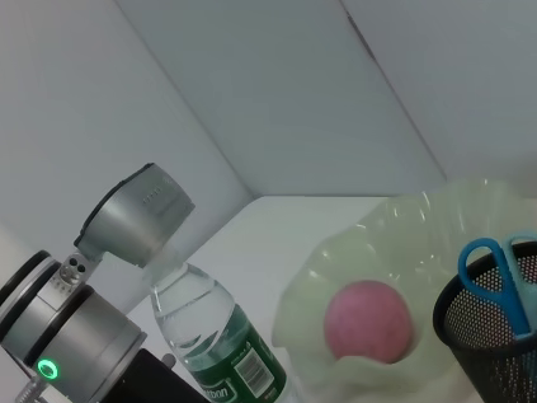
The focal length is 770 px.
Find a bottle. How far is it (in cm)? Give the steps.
Position in the image: (207, 331)
Endpoints: (193, 375), (256, 330)
Span in pixels = sqrt((256 - 193)**2 + (375 - 330)**2) = 77 px
True span ~ 5.7 cm
Depth = focal length * true span / span in pixels = 770 * 5.7 / 77 = 57.0 cm
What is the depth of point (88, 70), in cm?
98.7
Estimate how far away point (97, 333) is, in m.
0.445
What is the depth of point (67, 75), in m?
0.975
